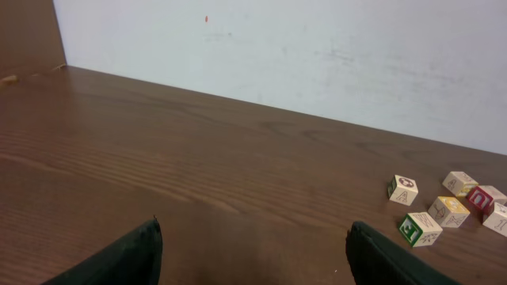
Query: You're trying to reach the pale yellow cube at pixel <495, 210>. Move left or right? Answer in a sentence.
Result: Horizontally, the pale yellow cube at pixel <495, 210> is offset from the gripper to the right.
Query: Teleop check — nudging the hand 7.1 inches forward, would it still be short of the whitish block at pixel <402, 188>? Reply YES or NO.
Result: YES
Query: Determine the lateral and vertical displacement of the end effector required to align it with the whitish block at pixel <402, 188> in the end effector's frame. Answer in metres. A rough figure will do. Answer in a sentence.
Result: The in-plane displacement from the gripper axis to the whitish block at pixel <402, 188> amounts to 0.21 metres to the right and 0.15 metres down.
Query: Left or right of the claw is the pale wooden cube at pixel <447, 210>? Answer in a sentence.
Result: To center on the pale wooden cube at pixel <447, 210>, the arm must translate right.
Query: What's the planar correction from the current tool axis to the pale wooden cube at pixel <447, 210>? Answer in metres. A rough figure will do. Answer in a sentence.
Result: The sideways and vertical offset from the gripper's axis to the pale wooden cube at pixel <447, 210> is 0.26 metres to the right and 0.16 metres down.
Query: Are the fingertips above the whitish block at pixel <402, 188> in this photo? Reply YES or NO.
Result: NO.
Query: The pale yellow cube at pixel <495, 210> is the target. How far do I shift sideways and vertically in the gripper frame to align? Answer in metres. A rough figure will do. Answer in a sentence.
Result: The sideways and vertical offset from the gripper's axis to the pale yellow cube at pixel <495, 210> is 0.34 metres to the right and 0.17 metres down.
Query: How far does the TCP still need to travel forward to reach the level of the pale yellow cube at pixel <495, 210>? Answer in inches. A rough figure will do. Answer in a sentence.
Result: In the pointing direction, the distance still to close between the jaws and the pale yellow cube at pixel <495, 210> is 8 inches.
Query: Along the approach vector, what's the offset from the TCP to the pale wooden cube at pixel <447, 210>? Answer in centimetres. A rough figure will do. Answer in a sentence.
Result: Moving straight along its axis, the tool tip reaches the level of the pale wooden cube at pixel <447, 210> after 20 centimetres.
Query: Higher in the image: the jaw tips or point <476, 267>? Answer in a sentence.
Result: The jaw tips are higher in the image.
